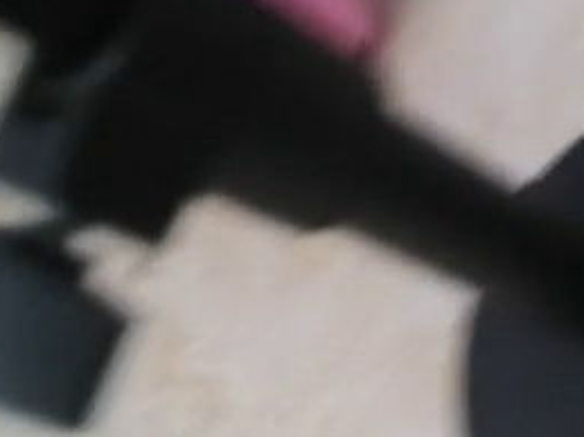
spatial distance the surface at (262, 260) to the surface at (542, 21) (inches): 3.7
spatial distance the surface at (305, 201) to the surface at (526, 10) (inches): 6.5
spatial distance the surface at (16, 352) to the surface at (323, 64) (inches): 1.5
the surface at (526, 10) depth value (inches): 10.3
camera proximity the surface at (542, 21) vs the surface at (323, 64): surface at (323, 64)
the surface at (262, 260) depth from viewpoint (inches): 11.7
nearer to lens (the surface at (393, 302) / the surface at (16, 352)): surface at (16, 352)
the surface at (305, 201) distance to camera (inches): 4.5
